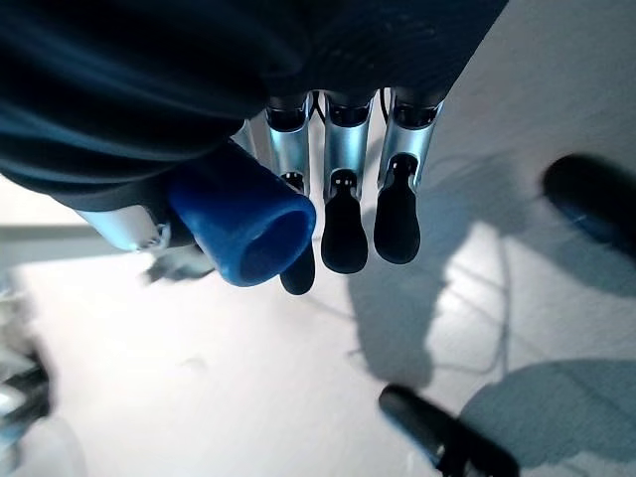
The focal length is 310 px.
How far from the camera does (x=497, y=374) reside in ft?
1.46

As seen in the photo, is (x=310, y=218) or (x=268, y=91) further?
(x=310, y=218)

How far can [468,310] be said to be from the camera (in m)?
0.44

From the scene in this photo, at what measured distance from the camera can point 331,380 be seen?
1.814ft

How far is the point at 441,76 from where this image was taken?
0.09 metres

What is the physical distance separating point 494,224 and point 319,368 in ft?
1.18

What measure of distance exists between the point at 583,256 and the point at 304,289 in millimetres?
416

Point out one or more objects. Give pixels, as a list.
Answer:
- handle (246, 220)

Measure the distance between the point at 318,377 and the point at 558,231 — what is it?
41.9cm

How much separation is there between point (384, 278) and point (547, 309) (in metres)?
0.21

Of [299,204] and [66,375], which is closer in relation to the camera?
[299,204]

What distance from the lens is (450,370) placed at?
0.47 m

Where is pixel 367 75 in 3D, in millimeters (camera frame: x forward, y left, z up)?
(75, -15, 43)

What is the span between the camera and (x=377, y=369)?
515 mm

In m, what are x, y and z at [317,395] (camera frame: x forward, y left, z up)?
(0.569, -0.026, -0.257)

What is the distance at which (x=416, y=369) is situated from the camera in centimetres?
49.1

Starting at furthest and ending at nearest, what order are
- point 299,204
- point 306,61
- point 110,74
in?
point 299,204
point 306,61
point 110,74

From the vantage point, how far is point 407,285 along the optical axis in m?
0.47
